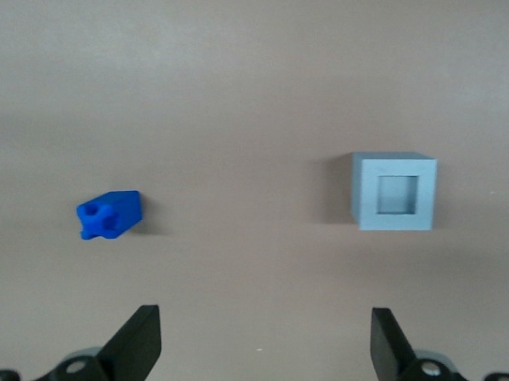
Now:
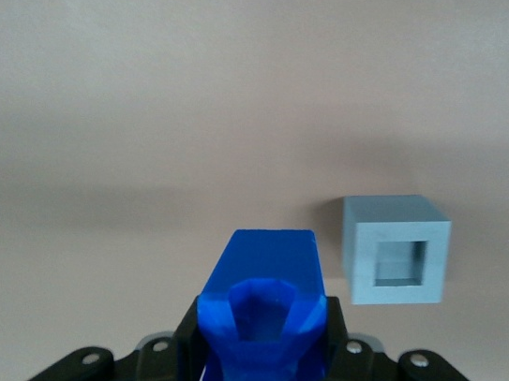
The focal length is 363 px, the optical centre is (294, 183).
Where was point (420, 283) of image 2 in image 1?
[414, 212]
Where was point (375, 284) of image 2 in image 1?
[378, 212]
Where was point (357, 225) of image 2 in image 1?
[362, 161]
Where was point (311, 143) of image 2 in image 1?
[326, 108]
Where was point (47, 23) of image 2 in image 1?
[129, 13]
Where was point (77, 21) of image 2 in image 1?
[151, 11]
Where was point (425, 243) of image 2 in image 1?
[416, 178]
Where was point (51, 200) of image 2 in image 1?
[117, 152]
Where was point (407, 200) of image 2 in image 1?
[403, 153]
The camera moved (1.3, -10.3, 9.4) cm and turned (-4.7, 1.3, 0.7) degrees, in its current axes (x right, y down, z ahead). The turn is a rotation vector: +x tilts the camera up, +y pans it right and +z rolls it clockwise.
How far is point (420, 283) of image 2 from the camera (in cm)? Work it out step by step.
Same point in image 1: (414, 212)
Lens distortion: small
Without the rotation = (414, 212) rotated by (4.7, -1.3, -0.7) degrees = (405, 181)
Shift in y = 181 - 283 = -102 px
Pixels from centre = 181 - 183 = -2 px
Depth = (focal length × move down - pixels from centre × move ahead) / shift = (363 × (-10.3) - (-2) × 9.4) / (-102) = (-3738.9 - (-18.8)) / (-102) = -3720.1 / (-102) = 36.5 cm
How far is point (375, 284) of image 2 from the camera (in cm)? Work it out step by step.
Same point in image 1: (378, 212)
Lens distortion: small
Without the rotation = (378, 212) rotated by (4.7, -1.3, -0.7) degrees = (369, 181)
Shift in y = 181 - 284 = -103 px
Pixels from centre = 181 - 183 = -2 px
Depth = (focal length × move down - pixels from centre × move ahead) / shift = (363 × (-10.3) - (-2) × 9.4) / (-103) = (-3738.9 - (-18.8)) / (-103) = -3720.1 / (-103) = 36.1 cm
